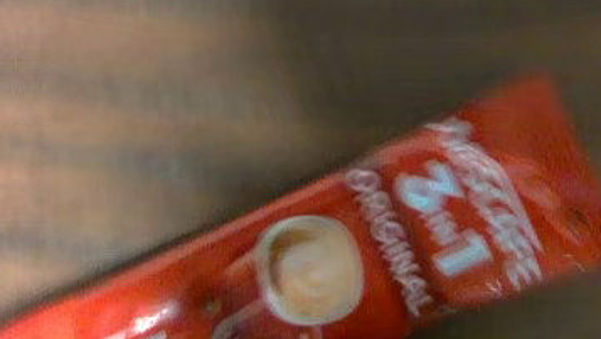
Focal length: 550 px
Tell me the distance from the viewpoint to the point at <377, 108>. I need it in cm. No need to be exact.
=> About 10cm
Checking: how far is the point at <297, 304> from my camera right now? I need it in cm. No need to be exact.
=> About 9cm
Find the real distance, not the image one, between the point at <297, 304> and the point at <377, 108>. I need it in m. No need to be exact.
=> About 0.04m
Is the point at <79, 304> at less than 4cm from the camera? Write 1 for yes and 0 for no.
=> 0
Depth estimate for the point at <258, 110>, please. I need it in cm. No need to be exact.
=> About 10cm
